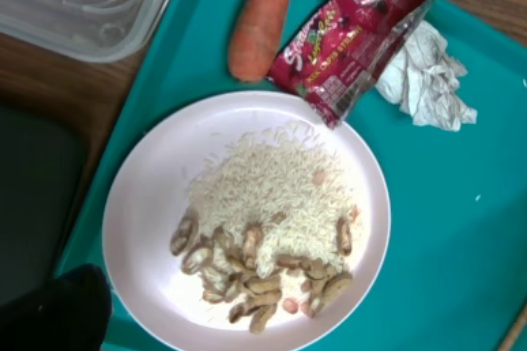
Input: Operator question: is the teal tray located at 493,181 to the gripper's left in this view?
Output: no
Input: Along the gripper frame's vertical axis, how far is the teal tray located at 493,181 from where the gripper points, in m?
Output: down: 0.116 meters
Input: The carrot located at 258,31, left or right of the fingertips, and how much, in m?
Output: left: 0.036 meters
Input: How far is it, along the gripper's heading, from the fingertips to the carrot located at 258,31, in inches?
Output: 7.4 inches
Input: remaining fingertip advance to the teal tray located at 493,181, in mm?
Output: 228 millimeters
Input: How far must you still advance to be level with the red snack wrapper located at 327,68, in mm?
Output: 204 millimeters
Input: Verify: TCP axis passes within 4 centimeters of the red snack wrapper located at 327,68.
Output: yes
